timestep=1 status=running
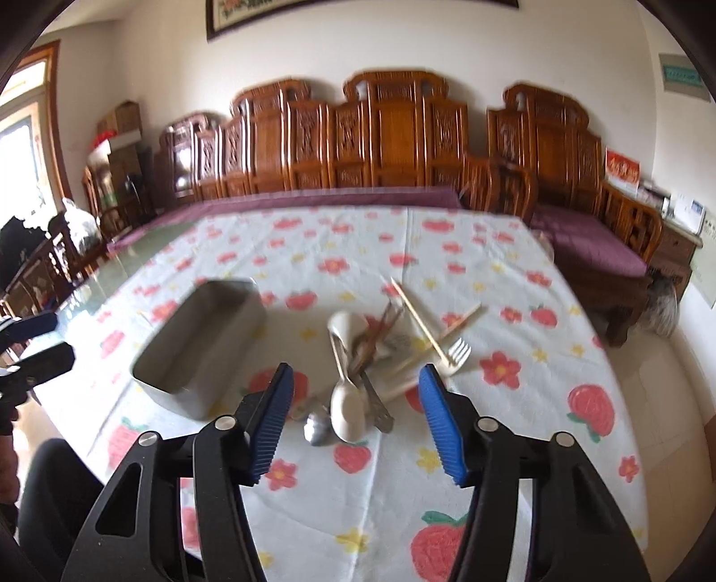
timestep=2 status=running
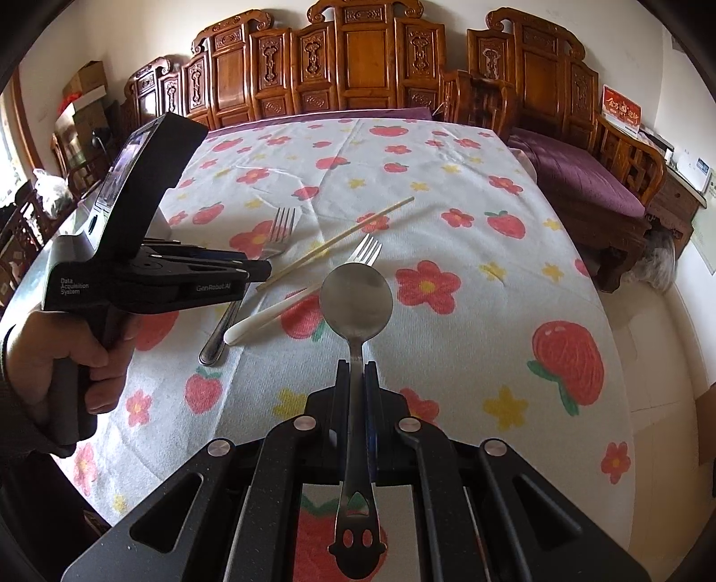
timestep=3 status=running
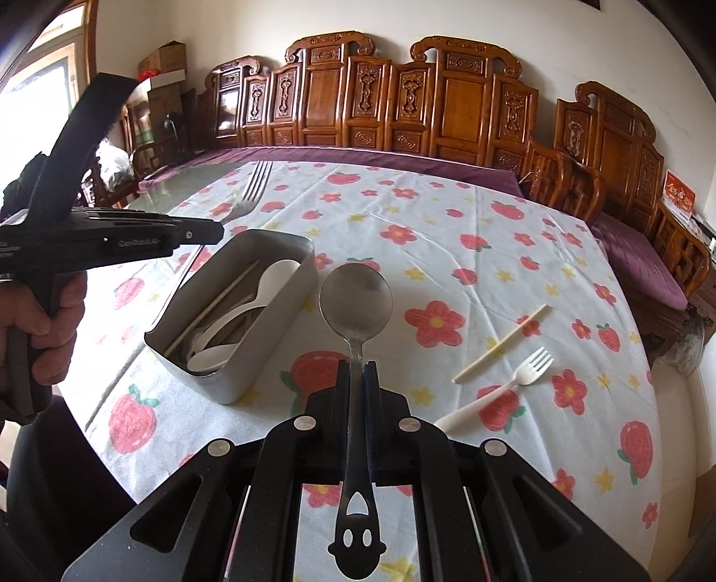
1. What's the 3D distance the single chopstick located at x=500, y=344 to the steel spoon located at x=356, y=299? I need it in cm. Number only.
20.2
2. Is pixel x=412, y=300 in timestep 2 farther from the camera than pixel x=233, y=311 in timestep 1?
no
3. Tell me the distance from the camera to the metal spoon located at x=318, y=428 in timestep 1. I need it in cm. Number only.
25.7
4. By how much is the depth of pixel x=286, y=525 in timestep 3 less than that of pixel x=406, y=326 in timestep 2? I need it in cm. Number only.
15.8
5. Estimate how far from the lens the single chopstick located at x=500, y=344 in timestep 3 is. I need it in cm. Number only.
27.2
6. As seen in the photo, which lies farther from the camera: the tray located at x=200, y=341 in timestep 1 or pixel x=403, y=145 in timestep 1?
pixel x=403, y=145 in timestep 1
